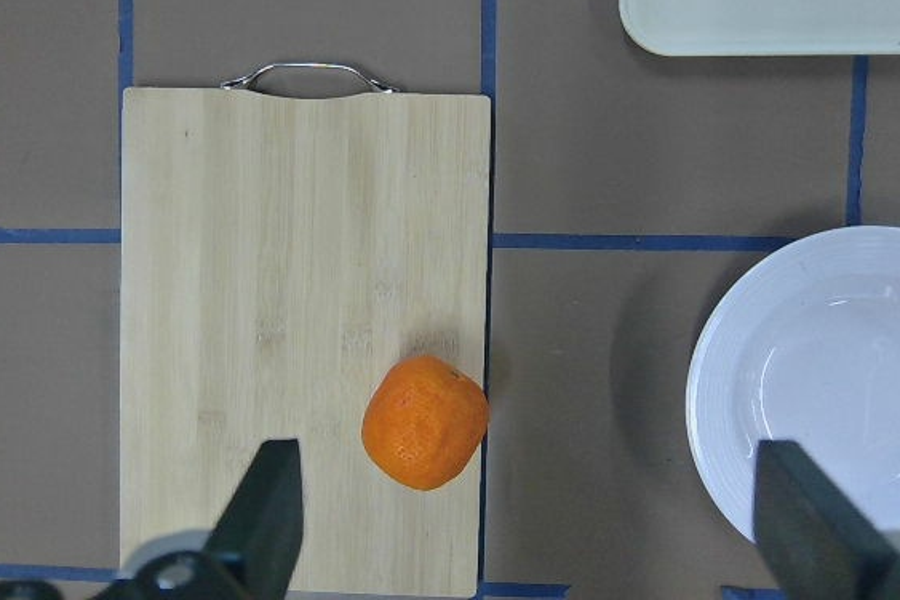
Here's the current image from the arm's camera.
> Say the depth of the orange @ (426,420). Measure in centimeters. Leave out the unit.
42.6
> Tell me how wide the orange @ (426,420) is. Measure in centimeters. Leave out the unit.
6.8
